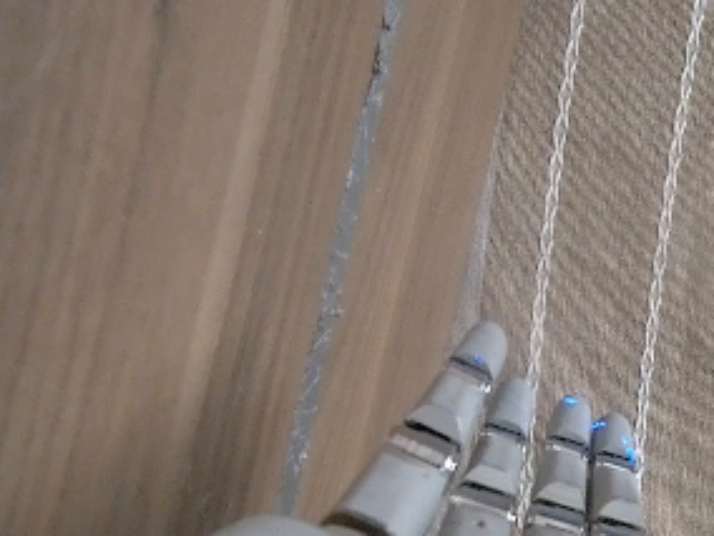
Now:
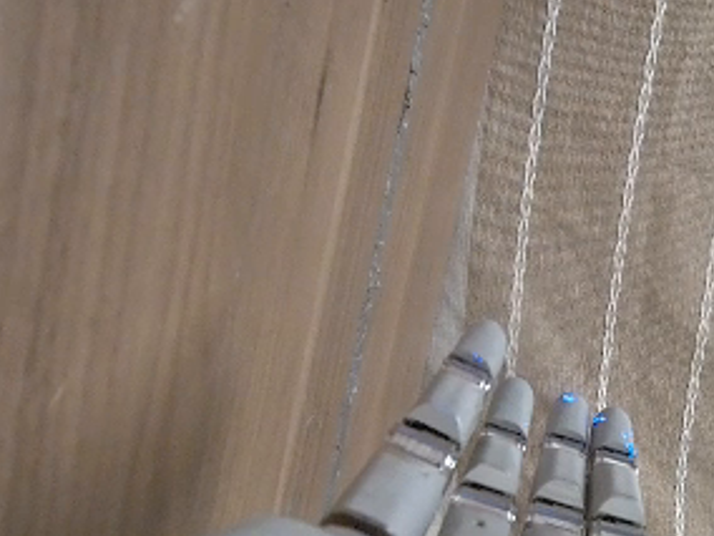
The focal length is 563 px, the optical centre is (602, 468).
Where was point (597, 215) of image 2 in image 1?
[628, 249]
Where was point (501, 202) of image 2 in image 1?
[517, 239]
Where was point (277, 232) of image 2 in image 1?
[77, 162]
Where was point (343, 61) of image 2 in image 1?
out of view
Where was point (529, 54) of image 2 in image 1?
[548, 76]
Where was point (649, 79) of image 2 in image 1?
[686, 98]
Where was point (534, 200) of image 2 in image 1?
[555, 235]
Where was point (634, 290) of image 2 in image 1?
[675, 334]
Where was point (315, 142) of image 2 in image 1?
[178, 33]
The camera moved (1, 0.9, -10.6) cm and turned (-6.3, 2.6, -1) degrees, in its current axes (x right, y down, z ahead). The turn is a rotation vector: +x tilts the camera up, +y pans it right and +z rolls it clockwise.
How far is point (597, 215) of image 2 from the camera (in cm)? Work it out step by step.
In image 1: (628, 249)
Lens distortion: small, but non-square pixels can throw off triangulation
Depth ~ 59.2 cm
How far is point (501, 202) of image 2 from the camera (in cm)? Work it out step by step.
In image 1: (517, 239)
Lens distortion: small, but non-square pixels can throw off triangulation
Depth ~ 58.0 cm
